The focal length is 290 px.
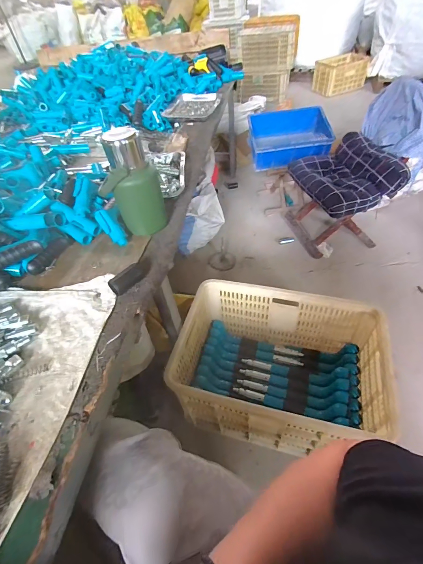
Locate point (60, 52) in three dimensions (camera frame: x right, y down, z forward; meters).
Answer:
(-0.890, -1.355, 1.713)

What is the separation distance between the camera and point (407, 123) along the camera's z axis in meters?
1.110

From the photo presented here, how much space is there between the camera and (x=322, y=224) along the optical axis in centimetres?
159.8

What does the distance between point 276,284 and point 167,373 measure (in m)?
0.686

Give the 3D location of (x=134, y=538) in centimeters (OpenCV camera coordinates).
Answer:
(-10.5, 34.9, 39.5)

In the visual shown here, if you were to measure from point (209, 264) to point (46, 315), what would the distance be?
93.2 centimetres

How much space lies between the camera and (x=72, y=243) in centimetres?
65.0

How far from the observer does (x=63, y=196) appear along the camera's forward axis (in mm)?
670

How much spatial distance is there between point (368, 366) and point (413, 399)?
9.63 inches

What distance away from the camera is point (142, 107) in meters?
1.098

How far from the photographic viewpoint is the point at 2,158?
3.080ft

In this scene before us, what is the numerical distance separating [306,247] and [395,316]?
19.92 inches

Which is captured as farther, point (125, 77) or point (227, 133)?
point (227, 133)

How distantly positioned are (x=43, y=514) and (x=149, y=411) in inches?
23.02

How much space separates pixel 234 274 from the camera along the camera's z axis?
1330mm

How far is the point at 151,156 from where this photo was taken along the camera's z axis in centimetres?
81.7

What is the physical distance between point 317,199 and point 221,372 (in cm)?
77.5

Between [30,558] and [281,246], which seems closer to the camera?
[30,558]

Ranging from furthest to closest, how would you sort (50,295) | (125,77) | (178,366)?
(125,77) > (178,366) > (50,295)

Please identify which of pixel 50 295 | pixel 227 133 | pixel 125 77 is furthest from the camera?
pixel 227 133

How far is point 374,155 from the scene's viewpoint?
1.191 m

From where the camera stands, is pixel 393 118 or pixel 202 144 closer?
pixel 202 144

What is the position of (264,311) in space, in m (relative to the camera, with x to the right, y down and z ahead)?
(0.172, 0.095, 0.943)
